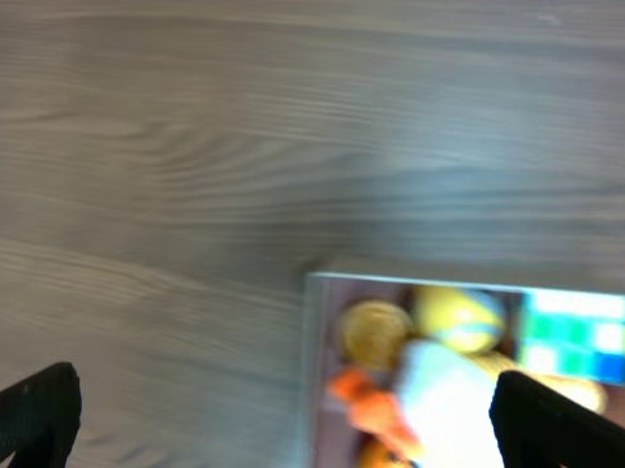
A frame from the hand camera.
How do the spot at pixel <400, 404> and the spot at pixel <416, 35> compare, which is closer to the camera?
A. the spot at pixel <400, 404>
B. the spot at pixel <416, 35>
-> A
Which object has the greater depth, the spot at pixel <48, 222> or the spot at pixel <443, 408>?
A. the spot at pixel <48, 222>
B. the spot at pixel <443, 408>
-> A
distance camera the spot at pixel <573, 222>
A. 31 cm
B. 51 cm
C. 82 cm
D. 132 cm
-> A
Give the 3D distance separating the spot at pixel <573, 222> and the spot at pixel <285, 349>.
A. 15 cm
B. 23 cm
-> B
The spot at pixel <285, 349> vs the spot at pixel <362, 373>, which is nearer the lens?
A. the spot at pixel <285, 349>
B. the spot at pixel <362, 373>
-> B
